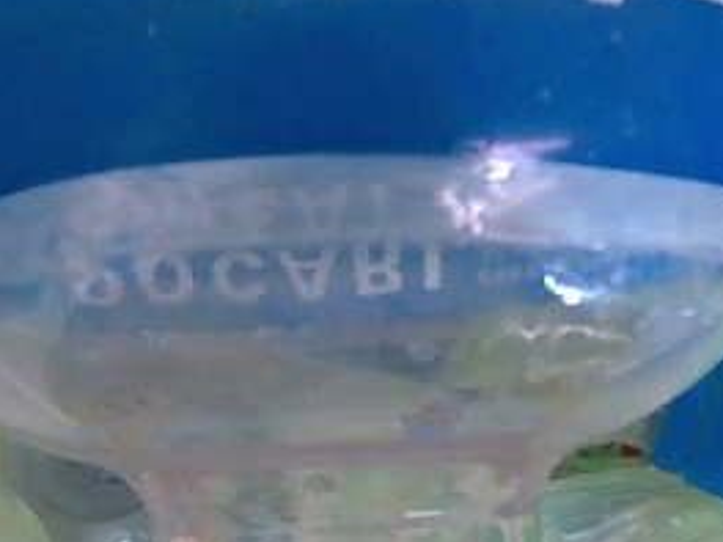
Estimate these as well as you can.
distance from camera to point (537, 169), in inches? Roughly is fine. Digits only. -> 2
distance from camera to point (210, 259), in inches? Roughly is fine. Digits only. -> 2
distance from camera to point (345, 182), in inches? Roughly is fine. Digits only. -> 2
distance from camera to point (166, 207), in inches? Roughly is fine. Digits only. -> 2
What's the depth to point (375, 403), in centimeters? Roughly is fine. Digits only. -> 6
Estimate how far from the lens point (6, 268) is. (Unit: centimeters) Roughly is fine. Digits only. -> 6
